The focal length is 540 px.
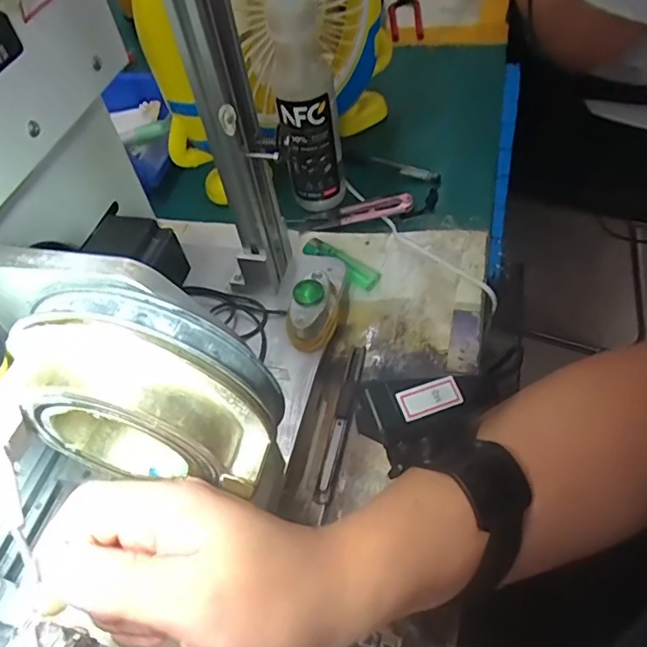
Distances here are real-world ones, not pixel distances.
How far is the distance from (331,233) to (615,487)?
0.31 m

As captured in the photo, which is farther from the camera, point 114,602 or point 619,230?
point 619,230

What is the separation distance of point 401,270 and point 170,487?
0.951 ft

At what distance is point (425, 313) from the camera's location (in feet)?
1.40

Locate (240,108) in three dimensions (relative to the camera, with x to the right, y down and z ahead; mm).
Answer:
(-52, -133, 334)

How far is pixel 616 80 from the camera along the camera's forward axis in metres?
0.74

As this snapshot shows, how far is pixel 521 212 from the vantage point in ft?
3.74

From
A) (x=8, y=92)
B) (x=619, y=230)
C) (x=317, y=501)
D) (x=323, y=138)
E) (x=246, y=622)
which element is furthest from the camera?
(x=619, y=230)

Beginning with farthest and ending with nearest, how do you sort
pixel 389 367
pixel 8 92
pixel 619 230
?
pixel 619 230, pixel 389 367, pixel 8 92

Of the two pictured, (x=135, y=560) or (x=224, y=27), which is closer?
(x=135, y=560)

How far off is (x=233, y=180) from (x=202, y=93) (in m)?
0.06

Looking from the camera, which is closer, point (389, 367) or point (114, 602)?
point (114, 602)

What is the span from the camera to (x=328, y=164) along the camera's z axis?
1.599 feet

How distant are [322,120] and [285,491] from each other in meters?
0.30

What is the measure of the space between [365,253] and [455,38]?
458 mm

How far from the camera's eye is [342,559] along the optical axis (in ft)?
0.74

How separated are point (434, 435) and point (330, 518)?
4.52 inches

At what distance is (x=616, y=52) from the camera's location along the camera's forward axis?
27.14 inches

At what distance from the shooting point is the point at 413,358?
40.8cm

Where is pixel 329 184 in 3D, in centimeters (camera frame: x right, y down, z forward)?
(0.5, -13.0, 50.2)

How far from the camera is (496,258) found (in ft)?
1.48

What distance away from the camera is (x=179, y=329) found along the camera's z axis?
0.677ft

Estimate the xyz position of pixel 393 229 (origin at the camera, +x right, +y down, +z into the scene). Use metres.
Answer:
(0.064, -0.086, 0.495)
